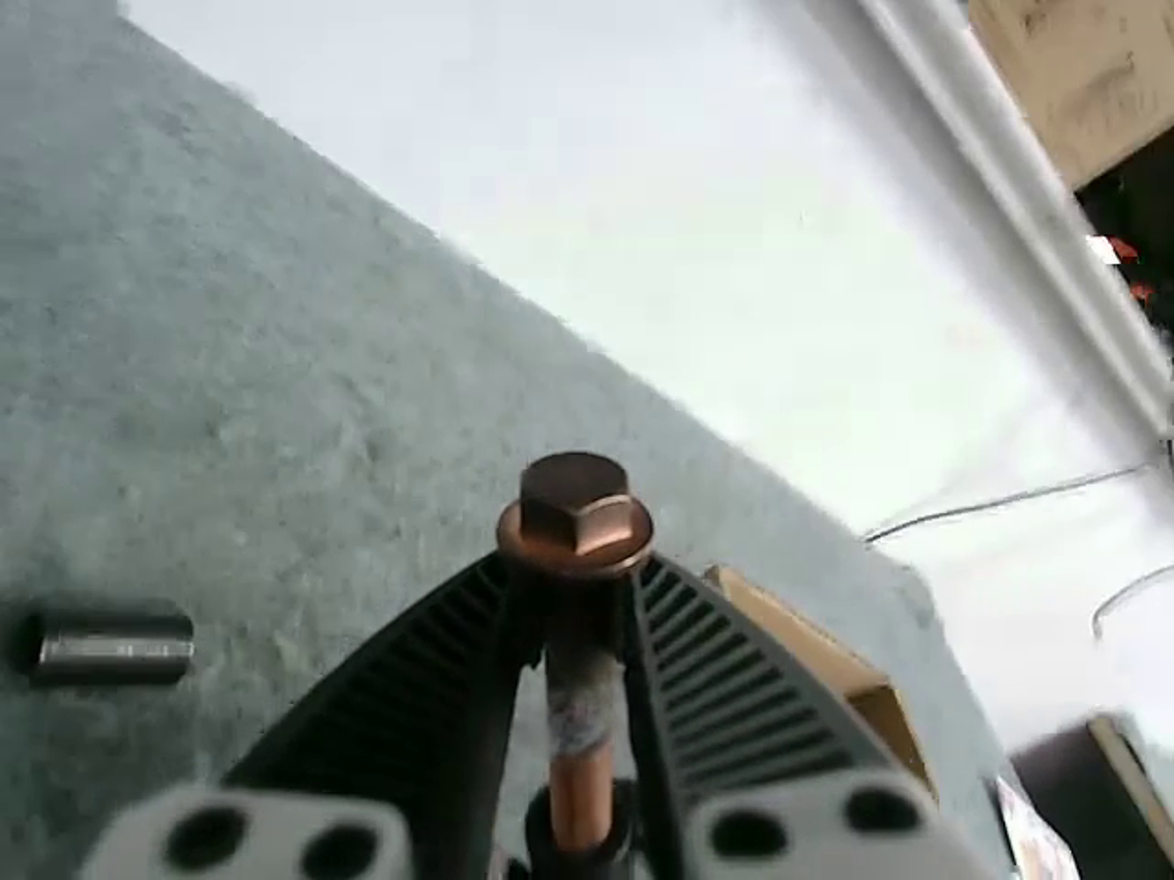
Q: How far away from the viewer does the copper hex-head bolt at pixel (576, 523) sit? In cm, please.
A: 11.0cm
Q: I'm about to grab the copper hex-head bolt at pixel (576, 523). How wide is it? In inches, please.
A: 0.8in
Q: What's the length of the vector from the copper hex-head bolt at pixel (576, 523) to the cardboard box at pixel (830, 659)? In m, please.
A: 0.372m
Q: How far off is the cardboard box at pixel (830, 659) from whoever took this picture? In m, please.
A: 0.443m
